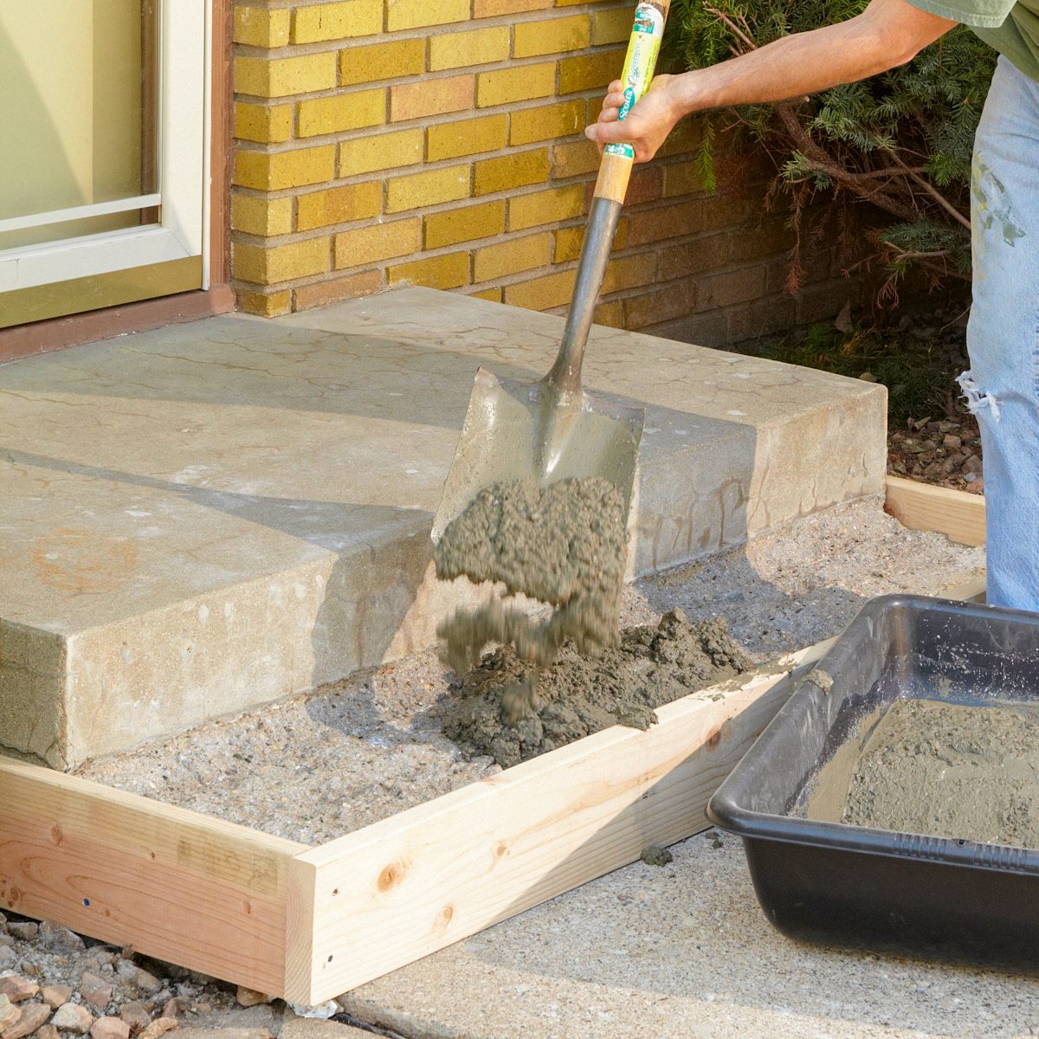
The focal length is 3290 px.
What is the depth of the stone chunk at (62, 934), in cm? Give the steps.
Endpoints: (39, 924), (85, 948)
True size ≈ 7.6 cm
Size in the image = √((85 − 39)² + (948 − 924)²) = 52 px
Depth = focal length × true size ÷ size in the image = 3290 × 7.6 ÷ 52 = 480.8 cm
